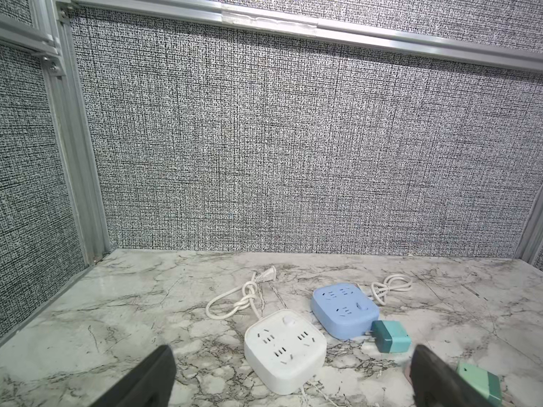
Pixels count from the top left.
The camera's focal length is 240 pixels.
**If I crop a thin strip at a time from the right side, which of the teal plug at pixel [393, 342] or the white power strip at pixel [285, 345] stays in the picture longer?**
The white power strip

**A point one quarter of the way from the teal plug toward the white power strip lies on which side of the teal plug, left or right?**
Left

